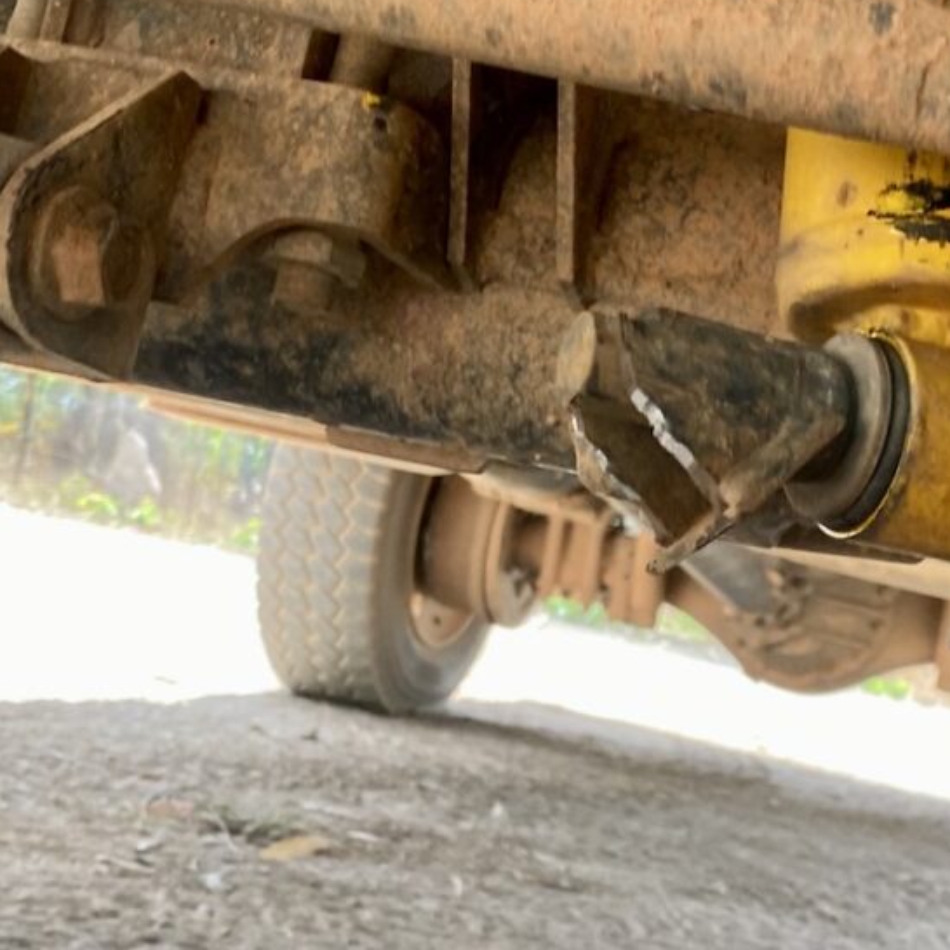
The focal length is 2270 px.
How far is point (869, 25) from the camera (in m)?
0.433
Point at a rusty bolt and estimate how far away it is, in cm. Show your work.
Pixel: (86, 254)
Edges: (72, 188), (100, 308)
Apparent span = √((100 - 72)² + (308 - 188)²) = 123 px
Real span ≈ 2.6 cm
Distance from the camera = focal length · real span / apparent span = 2270 · 2.6 / 123 = 48.0 cm
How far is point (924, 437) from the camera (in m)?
0.442
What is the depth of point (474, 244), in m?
0.552
